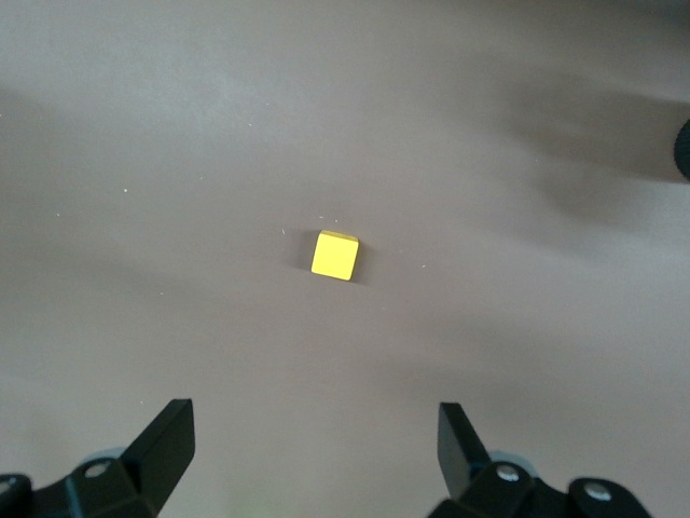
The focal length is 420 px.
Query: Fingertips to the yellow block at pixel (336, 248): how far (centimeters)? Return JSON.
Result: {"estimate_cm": 35.5}
